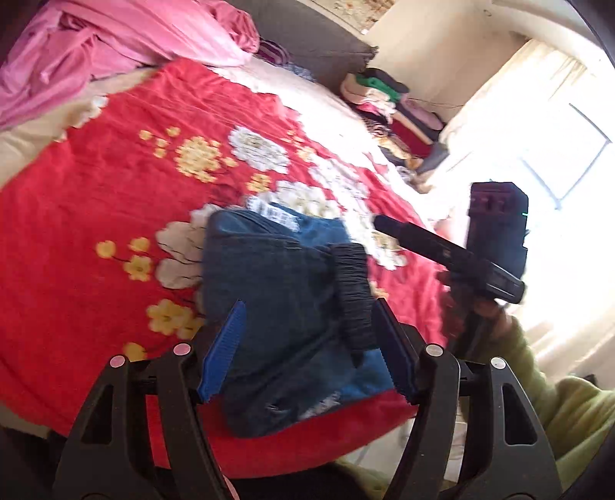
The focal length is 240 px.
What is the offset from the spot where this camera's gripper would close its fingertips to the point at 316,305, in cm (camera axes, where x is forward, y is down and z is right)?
(4.9, 1.1, 0.8)

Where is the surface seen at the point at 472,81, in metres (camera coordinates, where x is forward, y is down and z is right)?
(1.457, -1.598, 1.616)

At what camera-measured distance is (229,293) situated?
0.537 feet

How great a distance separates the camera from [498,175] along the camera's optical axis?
1187 millimetres

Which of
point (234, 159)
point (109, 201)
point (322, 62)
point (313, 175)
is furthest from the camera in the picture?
point (322, 62)

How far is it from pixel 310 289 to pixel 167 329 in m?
0.117

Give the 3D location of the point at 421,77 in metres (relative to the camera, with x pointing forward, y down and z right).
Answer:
(1.786, -1.750, 1.194)

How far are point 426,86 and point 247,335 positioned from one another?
2.765 metres

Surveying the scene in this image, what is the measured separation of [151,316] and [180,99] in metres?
0.410

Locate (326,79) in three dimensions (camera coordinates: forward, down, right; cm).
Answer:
(170.5, -146.1, 17.4)

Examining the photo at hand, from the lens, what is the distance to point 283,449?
144 mm

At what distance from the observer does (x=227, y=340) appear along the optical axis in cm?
8.5

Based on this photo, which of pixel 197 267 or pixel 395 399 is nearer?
pixel 197 267

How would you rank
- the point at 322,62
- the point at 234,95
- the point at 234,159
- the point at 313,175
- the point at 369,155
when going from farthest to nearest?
the point at 322,62
the point at 369,155
the point at 234,95
the point at 313,175
the point at 234,159

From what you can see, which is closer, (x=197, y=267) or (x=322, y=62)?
(x=197, y=267)

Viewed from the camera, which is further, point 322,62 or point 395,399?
point 322,62

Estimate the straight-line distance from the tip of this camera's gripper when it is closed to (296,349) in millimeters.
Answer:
51

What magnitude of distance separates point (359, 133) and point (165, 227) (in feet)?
3.439

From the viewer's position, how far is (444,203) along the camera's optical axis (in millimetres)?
1607

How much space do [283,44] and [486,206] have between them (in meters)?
2.039

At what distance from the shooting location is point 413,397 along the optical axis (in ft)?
0.194

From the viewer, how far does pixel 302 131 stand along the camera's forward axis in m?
0.546

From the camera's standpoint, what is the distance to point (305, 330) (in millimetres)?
169

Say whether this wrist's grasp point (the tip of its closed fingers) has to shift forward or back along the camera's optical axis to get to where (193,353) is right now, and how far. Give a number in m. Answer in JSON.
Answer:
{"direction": "back", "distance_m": 0.063}

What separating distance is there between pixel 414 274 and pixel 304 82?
1.509m

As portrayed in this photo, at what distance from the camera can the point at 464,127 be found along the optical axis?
5.030ft

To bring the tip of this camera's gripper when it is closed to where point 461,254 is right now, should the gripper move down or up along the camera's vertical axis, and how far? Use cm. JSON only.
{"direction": "up", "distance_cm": 2.9}
